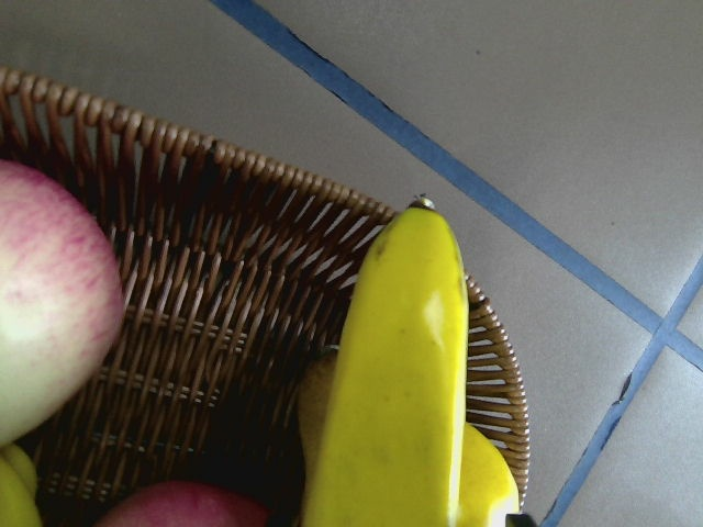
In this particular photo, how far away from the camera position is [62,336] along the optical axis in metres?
0.120

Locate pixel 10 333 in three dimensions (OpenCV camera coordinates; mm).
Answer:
(-76, 16, 113)

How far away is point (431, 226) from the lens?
14.4 cm

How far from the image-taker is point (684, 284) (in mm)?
266

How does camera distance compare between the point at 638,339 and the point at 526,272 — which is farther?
the point at 638,339

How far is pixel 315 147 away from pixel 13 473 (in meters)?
0.148

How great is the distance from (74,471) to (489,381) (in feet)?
0.513

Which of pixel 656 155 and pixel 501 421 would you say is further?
pixel 656 155

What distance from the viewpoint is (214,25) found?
0.606 ft

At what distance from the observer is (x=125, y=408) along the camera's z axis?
0.182m

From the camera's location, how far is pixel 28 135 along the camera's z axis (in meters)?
0.143

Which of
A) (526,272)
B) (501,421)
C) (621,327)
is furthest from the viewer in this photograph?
(621,327)

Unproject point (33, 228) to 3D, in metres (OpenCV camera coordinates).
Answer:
(-0.077, -0.008, 0.122)

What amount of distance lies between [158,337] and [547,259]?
17.4 centimetres

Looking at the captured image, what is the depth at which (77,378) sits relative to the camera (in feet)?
0.428

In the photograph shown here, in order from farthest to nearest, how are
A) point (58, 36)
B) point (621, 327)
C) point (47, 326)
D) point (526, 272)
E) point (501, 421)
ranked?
point (621, 327), point (526, 272), point (501, 421), point (58, 36), point (47, 326)

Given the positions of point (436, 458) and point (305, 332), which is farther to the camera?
point (305, 332)

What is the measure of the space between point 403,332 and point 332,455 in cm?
3.5

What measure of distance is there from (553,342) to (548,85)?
120 millimetres

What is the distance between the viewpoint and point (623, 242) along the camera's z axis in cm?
25.1

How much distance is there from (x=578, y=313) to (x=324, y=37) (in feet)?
0.570

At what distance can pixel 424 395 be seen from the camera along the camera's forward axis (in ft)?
0.405

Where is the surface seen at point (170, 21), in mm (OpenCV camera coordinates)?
(-65, -86, 181)
